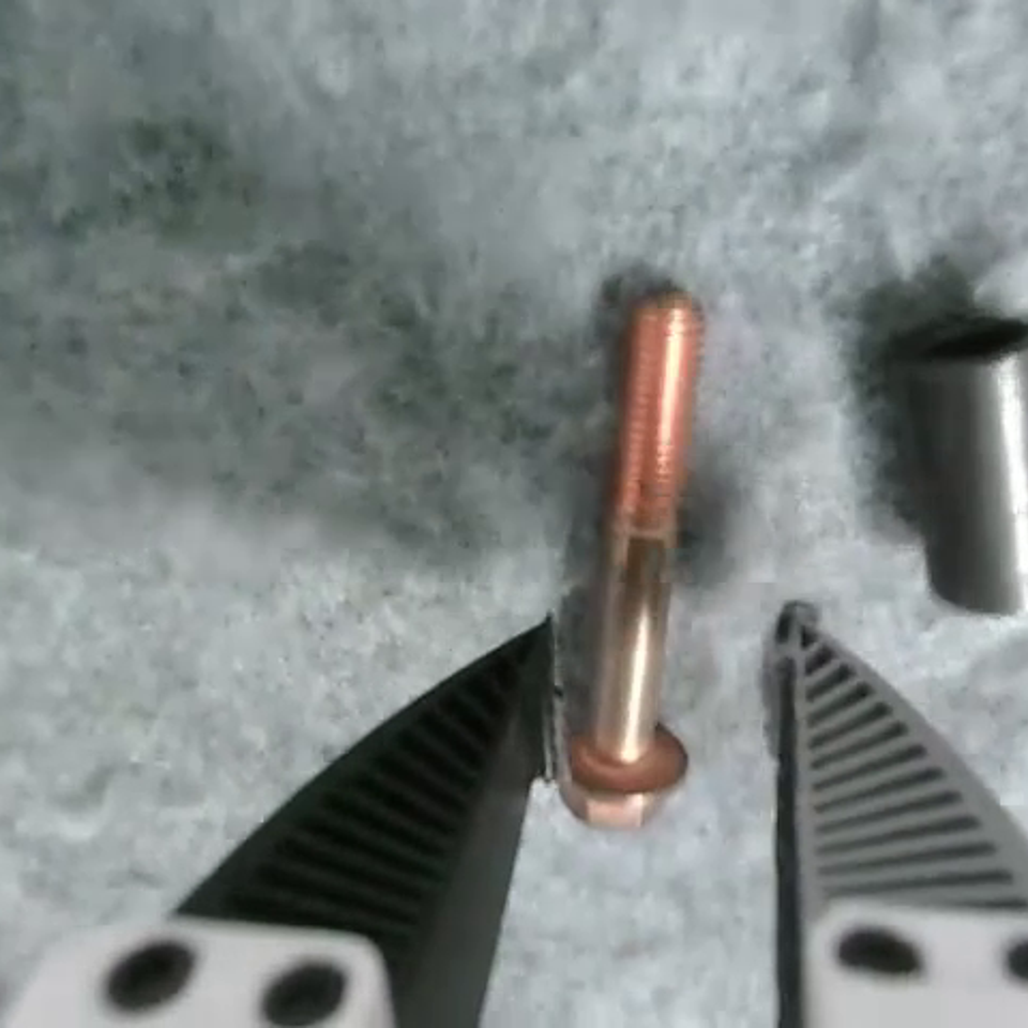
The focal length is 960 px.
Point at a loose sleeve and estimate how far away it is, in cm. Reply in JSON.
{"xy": [990, 459], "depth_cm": 11.2}
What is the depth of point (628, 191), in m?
0.11
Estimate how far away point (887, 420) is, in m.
0.12
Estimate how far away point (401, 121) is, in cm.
11.2
